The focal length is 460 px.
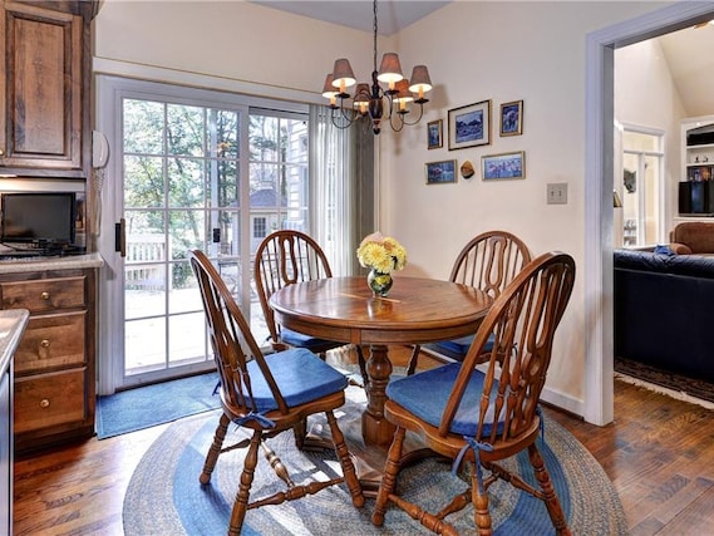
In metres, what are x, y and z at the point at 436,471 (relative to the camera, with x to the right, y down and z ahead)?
(0.36, 0.92, 2.08)

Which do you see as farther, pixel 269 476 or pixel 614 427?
pixel 614 427

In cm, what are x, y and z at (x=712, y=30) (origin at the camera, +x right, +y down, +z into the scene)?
(447, -299, 591)

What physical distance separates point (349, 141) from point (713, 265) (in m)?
2.72

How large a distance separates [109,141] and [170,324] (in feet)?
4.21

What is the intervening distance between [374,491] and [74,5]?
285cm

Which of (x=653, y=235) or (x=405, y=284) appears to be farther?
(x=653, y=235)

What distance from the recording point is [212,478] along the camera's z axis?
199 centimetres

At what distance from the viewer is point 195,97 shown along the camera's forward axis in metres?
3.15

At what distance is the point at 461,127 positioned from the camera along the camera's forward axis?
11.1 feet

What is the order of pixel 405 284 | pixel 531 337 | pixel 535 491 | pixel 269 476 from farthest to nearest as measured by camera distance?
pixel 405 284, pixel 269 476, pixel 535 491, pixel 531 337

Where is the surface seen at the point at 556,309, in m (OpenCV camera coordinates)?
(0.61, 0.13, 1.42)

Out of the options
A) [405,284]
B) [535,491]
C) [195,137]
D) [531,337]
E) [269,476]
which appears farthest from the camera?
[195,137]

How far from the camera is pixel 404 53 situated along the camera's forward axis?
3.94 meters

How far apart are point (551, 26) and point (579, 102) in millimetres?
522

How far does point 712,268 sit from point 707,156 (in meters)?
5.49

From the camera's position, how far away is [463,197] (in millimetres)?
3426

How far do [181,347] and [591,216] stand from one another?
280 centimetres

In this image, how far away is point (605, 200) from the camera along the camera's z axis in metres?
2.56

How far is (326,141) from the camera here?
3.73m

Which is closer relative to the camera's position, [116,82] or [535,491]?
[535,491]

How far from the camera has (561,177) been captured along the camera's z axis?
8.99 feet

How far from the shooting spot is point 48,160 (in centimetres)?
242
